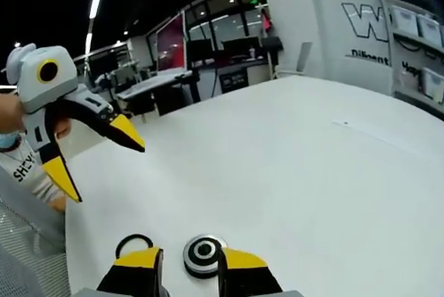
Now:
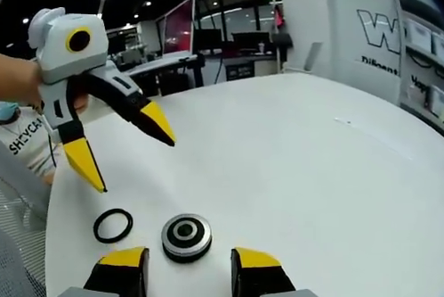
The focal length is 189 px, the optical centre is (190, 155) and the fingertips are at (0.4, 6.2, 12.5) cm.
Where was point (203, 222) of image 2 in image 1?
[220, 241]
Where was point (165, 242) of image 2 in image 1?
[187, 260]
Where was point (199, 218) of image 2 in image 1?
[216, 237]
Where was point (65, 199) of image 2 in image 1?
[82, 226]
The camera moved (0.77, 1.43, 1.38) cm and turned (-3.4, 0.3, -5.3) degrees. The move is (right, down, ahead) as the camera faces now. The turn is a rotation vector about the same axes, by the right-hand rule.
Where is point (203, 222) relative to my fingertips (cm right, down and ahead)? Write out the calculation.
Match in image 1: (220, 241)
Lens distortion: small
Without the rotation = (220, 241) rotated by (3.4, -0.3, 5.3) degrees = (211, 230)
Shift in x = 211 - 203 = 8 px, too small to triangulate
Estimated depth ≈ 14.7 cm
Right of the camera ≈ 1.1 cm
Down from the camera ≈ 5.4 cm
From the fingertips = (right, down, depth) - fingertips = (1.1, 5.4, 14.7) - (0.4, 6.2, 12.5) = (0.7, -0.8, 2.2) cm
Would closing now pinch that exact spot? no
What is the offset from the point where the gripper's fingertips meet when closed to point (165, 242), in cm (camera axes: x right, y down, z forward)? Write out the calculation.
Match in image 1: (187, 260)
Lens distortion: large, but it mostly cancels out here
Without the rotation = (187, 260) rotated by (3.4, -0.3, 5.3) degrees = (177, 245)
Shift in x = 177 - 165 = 12 px
Pixels from centre = 177 - 190 = -13 px
Depth = (focal length * move right - pixels from centre * move ahead) / shift = (189 * 0.77 - (-13) * 1.38) / 12 = (145.53 - (-17.94)) / 12 = 163.47 / 12 = 13.6 cm
Right of the camera ≈ -1.9 cm
Down from the camera ≈ 6.8 cm
From the fingertips = (right, down, depth) - fingertips = (-1.9, 6.8, 13.6) - (0.4, 6.2, 12.5) = (-2.3, 0.6, 1.1) cm
Would closing now pinch that exact spot? maybe
